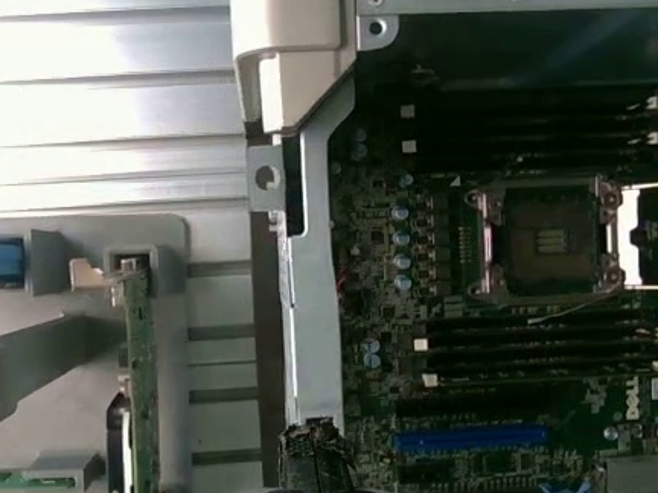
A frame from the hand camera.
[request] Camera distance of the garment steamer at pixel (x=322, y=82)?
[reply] not found
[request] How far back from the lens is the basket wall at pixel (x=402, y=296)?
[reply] basket wall not found
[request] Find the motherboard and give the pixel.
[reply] (x=529, y=359)
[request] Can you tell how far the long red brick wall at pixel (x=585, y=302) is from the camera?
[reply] no long red brick wall visible
